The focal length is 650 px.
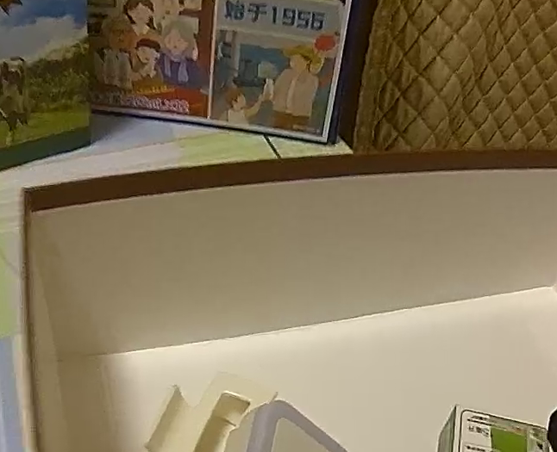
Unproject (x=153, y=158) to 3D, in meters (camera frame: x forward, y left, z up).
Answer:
(0.501, 0.098, 0.054)

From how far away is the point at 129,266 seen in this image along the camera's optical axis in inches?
12.12

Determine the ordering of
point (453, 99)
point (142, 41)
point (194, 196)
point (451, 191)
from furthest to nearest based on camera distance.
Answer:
point (453, 99)
point (142, 41)
point (451, 191)
point (194, 196)

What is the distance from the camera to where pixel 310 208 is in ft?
1.049

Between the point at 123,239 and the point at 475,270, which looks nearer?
the point at 123,239

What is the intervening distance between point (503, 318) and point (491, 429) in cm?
12.2

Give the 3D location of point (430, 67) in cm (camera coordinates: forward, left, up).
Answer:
(65.7, -16.1, 17.1)

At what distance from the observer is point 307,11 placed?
47.5cm

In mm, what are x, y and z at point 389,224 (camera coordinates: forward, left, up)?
(344, -59, 2)

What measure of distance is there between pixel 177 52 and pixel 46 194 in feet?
0.880

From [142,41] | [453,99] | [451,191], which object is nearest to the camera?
[451,191]

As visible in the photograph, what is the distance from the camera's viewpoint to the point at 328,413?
33.1 centimetres

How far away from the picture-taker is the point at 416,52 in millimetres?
645

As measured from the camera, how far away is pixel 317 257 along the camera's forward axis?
0.343 m

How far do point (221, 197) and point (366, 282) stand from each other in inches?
4.48

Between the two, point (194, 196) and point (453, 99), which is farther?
point (453, 99)

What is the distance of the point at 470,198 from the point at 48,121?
1.024 feet

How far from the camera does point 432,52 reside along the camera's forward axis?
652 mm

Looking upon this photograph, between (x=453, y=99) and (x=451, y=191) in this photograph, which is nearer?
(x=451, y=191)

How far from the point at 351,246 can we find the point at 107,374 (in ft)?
0.487

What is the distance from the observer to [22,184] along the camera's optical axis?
458mm

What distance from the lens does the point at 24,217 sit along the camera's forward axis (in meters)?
0.251

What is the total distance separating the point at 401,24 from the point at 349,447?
0.446 m
